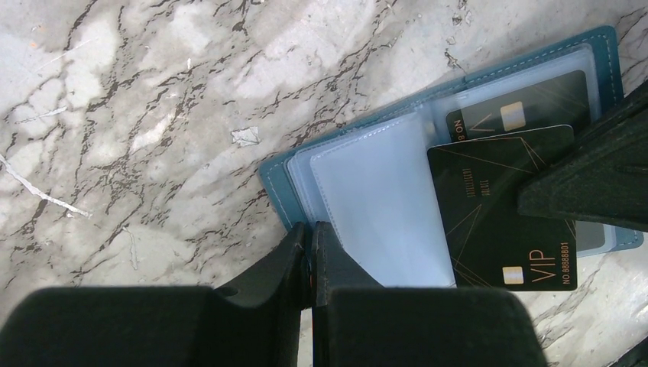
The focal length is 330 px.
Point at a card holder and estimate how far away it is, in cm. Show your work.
Location: (372, 175)
Endpoints: (330, 219), (435, 199)
Apparent size = √((435 − 330)² + (219 − 199)²) = 107 px
Actual size ≈ 5.2 cm
Depth = focal length × actual size / apparent size = 330 × 5.2 / 107 = 16.0 cm
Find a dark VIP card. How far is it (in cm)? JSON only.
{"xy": [552, 102], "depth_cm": 13.9}
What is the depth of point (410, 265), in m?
0.16
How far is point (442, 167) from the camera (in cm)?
15.0
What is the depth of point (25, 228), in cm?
13.1
